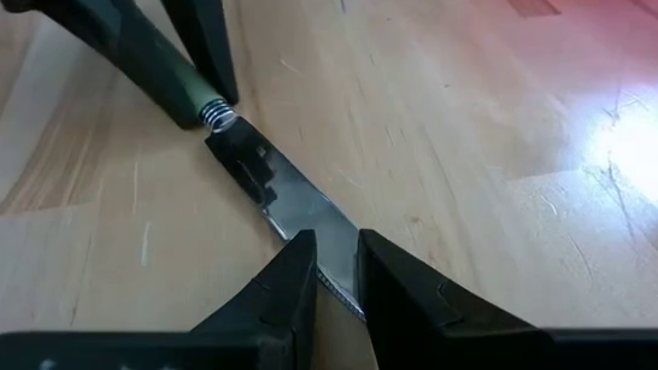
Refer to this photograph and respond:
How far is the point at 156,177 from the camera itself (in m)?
0.112

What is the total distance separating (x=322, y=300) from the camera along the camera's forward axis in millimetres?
97

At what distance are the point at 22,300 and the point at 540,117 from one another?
167 millimetres

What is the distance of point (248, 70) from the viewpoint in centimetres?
14.6

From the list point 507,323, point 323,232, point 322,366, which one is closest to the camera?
point 507,323

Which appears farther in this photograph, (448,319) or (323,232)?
(323,232)

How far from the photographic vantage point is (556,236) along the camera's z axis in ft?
0.375

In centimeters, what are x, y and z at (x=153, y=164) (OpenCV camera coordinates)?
(-5.3, -0.6, 11.5)

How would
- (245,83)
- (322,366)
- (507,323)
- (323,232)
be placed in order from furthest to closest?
1. (245,83)
2. (323,232)
3. (322,366)
4. (507,323)

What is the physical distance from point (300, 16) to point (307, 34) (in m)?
0.014

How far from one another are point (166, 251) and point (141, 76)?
0.063 meters

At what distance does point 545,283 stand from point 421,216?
0.036 meters

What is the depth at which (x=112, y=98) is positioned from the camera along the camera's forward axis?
130 mm

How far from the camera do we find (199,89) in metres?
0.129

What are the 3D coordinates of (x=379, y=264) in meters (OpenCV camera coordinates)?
(0.011, 0.018, 0.088)

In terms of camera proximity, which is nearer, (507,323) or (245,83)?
(507,323)

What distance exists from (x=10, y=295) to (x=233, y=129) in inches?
2.79

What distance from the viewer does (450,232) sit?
0.108 meters

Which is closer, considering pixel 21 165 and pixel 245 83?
pixel 21 165

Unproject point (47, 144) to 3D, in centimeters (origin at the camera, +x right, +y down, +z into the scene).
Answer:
(-8.7, -1.3, 11.5)

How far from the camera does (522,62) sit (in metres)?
0.165

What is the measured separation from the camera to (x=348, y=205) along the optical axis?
0.113 meters
